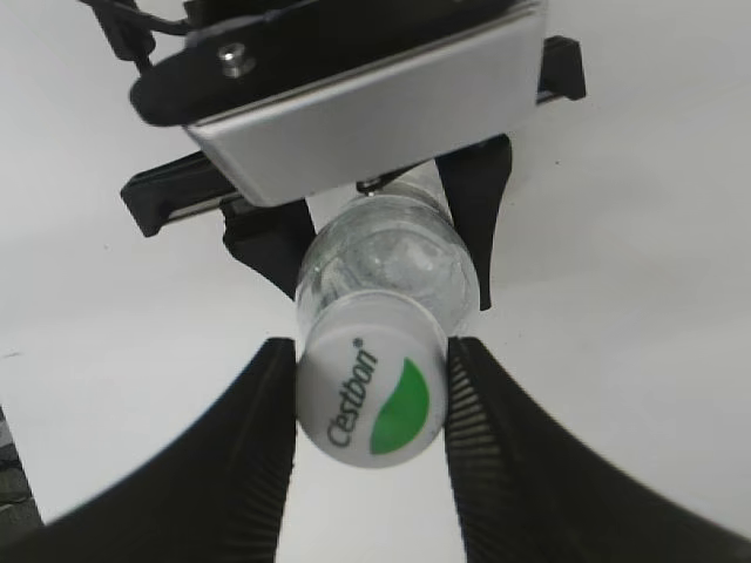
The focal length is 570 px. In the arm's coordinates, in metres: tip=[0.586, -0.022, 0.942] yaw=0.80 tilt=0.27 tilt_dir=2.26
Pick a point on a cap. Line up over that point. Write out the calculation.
Cap: at (370, 397)
Going straight down, the gripper lands at: (373, 381)
Error right in the image ≈ 0.000 m
Error up in the image ≈ -0.001 m
Image right, in the arm's axes = (cos(yaw), sin(yaw)) = (cos(0.80), sin(0.80)) = (0.697, 0.717)
Image up, in the arm's axes = (-sin(yaw), cos(yaw)) = (-0.717, 0.697)
Move = error right × image right + error up × image up = 0.000 × (0.697, 0.717) + (-0.001) × (-0.717, 0.697) = (0.001, -0.001) m
Goal = tip + move = (0.586, -0.022) + (0.001, -0.001) = (0.587, -0.023) m
Distance to move = √(0.001² + (-0.001)²) = 0.001 m
Lined up already (within 0.02 m)? 0.001 < 0.02, so yes
